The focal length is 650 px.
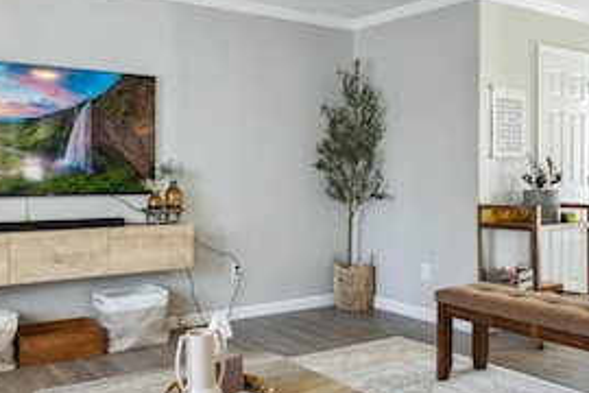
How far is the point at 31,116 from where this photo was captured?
3.94 meters

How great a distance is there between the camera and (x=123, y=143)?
4.32 metres

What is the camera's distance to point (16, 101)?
3.88 m

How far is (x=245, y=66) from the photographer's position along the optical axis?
493 centimetres

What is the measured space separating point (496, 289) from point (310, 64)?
254 cm

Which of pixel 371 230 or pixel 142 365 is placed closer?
pixel 142 365

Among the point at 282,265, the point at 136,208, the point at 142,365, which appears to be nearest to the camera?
the point at 142,365

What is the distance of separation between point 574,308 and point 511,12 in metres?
2.54

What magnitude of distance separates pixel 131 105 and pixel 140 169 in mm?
436

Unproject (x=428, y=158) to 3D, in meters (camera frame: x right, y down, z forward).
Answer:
(1.01, -0.30, 4.98)

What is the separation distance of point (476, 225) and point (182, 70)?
2.36 metres

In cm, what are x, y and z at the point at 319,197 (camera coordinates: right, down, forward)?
(20, 0, 544)

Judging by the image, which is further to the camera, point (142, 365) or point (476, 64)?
point (476, 64)

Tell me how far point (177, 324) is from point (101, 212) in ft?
3.17

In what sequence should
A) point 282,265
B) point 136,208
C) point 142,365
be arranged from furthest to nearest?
point 282,265
point 136,208
point 142,365

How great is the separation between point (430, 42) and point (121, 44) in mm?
2298

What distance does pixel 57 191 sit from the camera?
13.3 feet

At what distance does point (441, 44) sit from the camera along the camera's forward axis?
4.86 metres

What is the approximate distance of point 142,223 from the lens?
14.1ft

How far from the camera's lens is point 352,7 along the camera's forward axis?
5.12 meters

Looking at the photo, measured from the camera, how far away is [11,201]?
3926 millimetres

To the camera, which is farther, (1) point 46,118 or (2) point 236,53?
(2) point 236,53

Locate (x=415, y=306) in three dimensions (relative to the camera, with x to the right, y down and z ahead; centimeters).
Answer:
(92, 84, 509)
